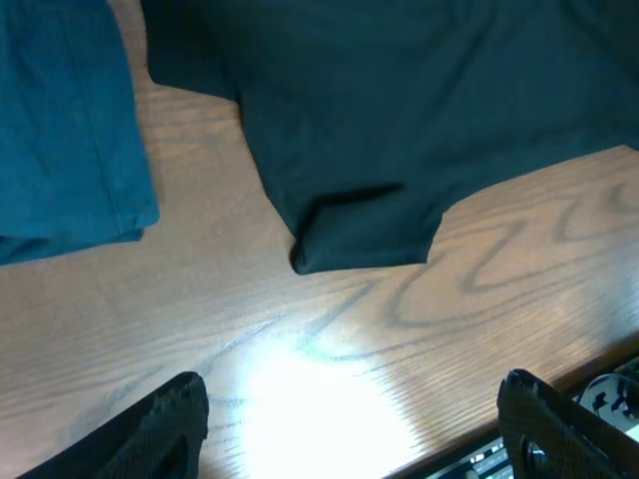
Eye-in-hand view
How far does the camera sit from the spot at pixel x=147, y=264?
a. 72.2 centimeters
b. 41.1 centimeters
Answer:
b
How much is the distance from the spot at pixel x=583, y=363 to the spot at pixel x=149, y=144?
a. 79.9 centimeters
b. 37.0 centimeters
c. 54.4 centimeters
d. 117.4 centimeters
Answer:
c
Estimate the camera's range to the spot at pixel x=566, y=52.
a. 23.2 centimeters
b. 112.1 centimeters
c. 246.4 centimeters
d. 51.0 centimeters
Answer:
d
Along the viewing direction, how far away is the spot at pixel x=305, y=289?
a. 28.6 centimeters
b. 43.9 centimeters
Answer:
b
Which lies at the greater depth: the spot at pixel x=165, y=181 or the spot at pixel x=583, y=363?
a. the spot at pixel x=165, y=181
b. the spot at pixel x=583, y=363
Answer:
b
Estimate the camera's range to the spot at pixel x=402, y=439.
a. 13.0 centimeters
b. 45.2 centimeters
c. 7.0 centimeters
d. 24.3 centimeters
Answer:
b
